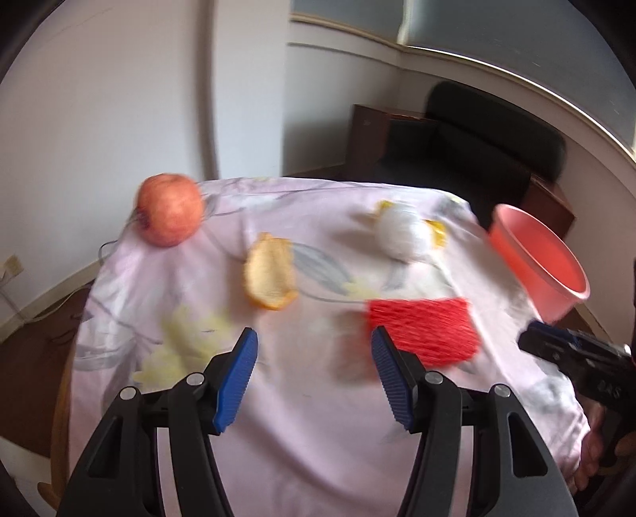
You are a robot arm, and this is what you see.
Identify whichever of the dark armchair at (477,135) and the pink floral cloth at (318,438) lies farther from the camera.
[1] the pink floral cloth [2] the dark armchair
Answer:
2
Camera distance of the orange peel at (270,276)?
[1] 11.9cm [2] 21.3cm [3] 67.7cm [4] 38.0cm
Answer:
2
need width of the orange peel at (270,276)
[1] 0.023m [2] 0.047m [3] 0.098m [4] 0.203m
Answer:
2
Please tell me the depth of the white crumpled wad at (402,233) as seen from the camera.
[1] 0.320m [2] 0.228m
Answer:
2
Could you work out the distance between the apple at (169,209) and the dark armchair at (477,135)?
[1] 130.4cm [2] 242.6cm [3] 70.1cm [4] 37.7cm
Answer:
1
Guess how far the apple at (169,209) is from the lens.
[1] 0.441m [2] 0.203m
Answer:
2
